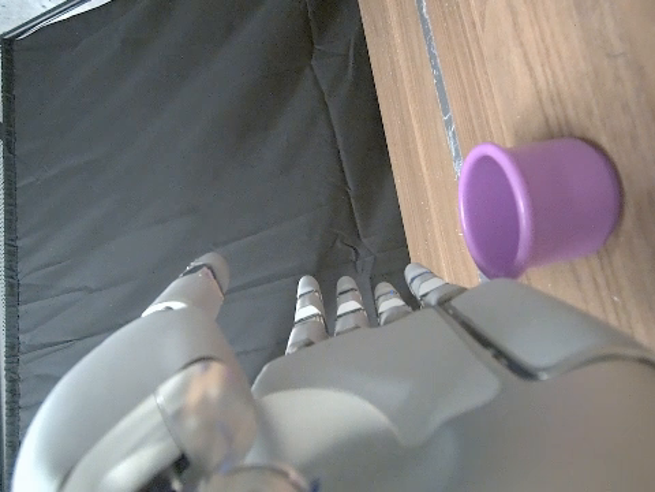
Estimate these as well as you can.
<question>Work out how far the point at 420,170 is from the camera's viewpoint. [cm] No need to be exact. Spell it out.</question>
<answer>Thirty-eight centimetres.</answer>
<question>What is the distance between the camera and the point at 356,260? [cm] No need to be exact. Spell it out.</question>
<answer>Fifty-five centimetres.</answer>
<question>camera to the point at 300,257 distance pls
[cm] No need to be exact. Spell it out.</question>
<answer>Fifty-six centimetres.</answer>
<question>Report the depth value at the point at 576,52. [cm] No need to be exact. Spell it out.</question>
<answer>Fourteen centimetres.</answer>
